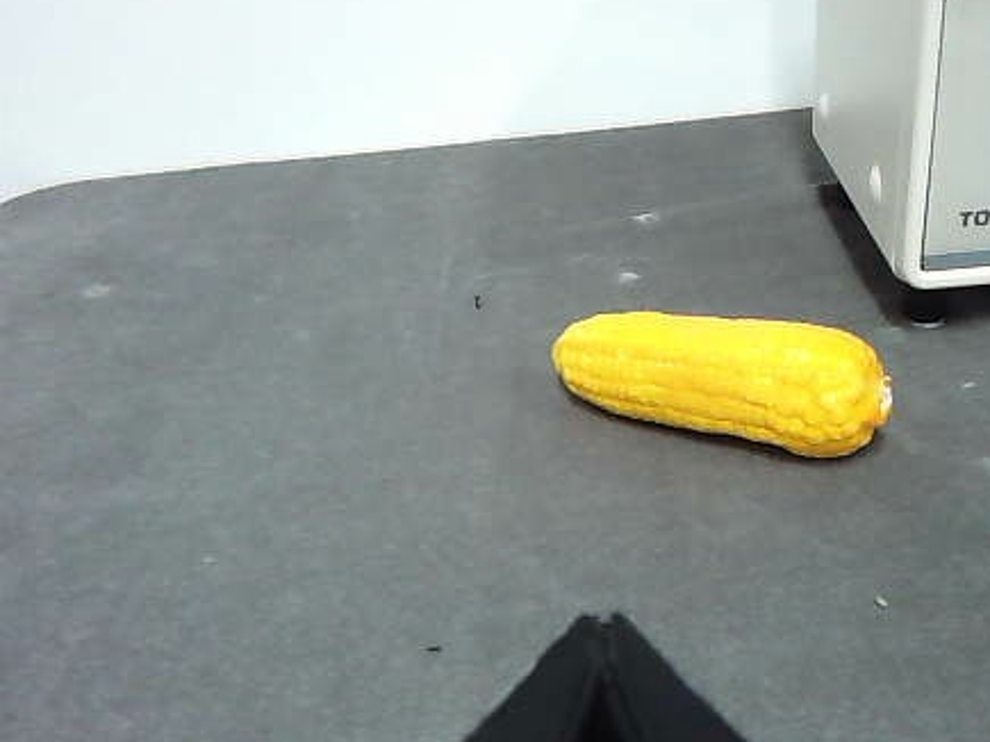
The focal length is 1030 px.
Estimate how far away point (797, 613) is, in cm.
30.3
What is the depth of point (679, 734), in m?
0.10
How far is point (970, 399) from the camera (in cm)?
39.2
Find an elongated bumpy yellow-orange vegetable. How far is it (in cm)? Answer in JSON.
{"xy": [802, 388], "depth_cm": 34.8}
